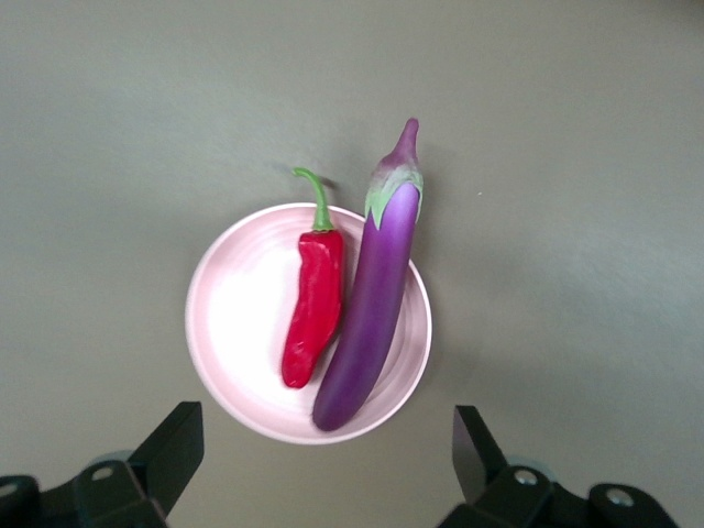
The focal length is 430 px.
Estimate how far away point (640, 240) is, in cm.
33.4
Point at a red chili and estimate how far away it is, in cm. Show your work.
Position in the image: (321, 246)
Edge pixels: (308, 381), (321, 184)
Apparent size = √((321 − 308)² + (381 − 184)²) = 197 px
True size ≈ 15.7 cm
Distance = focal length × true size / apparent size = 430 × 15.7 / 197 = 34.3 cm
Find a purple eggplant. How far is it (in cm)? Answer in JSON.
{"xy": [392, 208], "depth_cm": 27.3}
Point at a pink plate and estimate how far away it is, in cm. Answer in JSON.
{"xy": [243, 292], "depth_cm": 36.1}
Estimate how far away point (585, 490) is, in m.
0.36
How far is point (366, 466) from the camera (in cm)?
38.0
